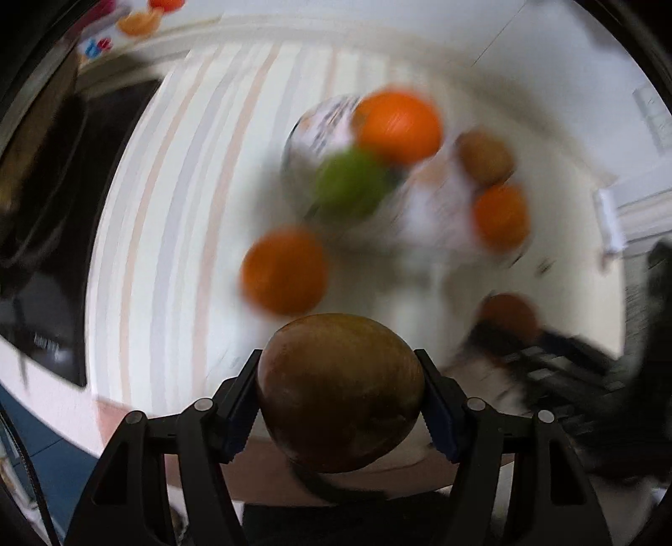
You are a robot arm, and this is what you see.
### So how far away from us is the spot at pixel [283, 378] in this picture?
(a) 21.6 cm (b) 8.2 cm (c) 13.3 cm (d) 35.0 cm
b

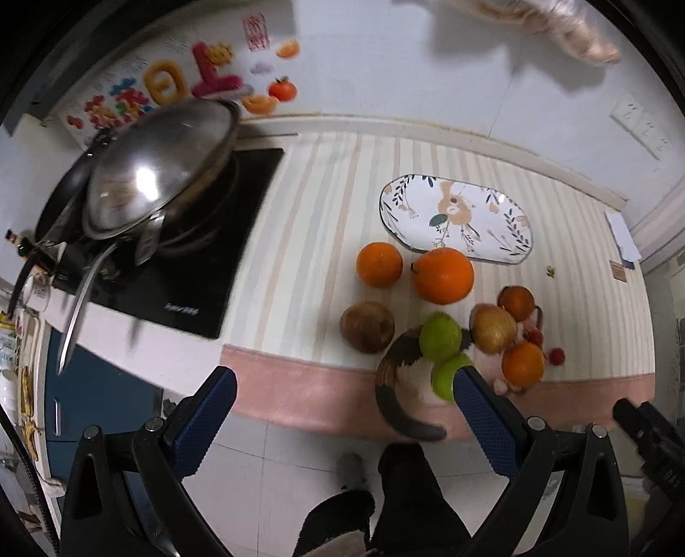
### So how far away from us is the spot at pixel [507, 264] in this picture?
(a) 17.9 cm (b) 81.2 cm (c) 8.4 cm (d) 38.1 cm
d

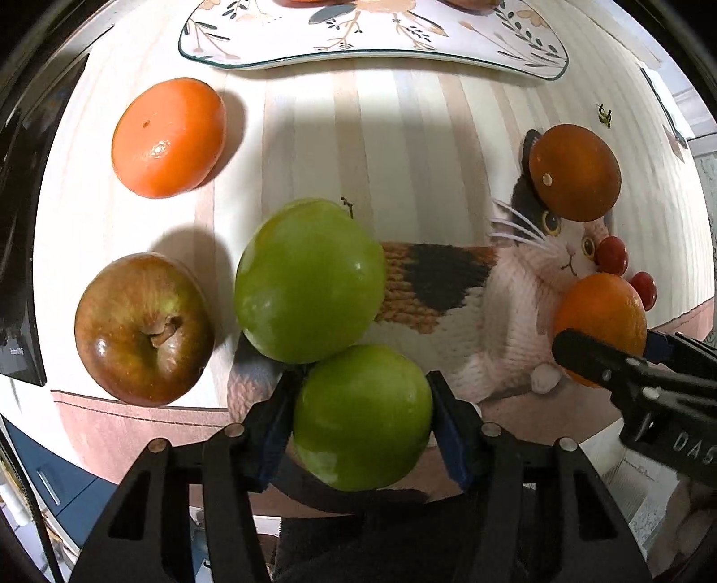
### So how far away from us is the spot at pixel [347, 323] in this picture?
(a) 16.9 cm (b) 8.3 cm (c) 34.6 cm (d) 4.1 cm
b

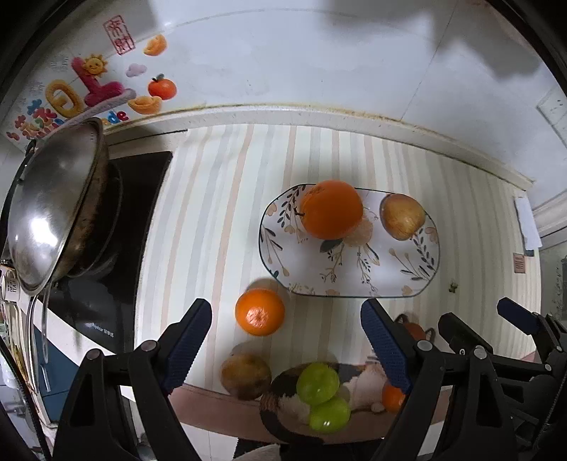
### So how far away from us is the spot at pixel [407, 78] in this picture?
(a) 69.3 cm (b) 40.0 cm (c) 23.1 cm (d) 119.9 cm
c

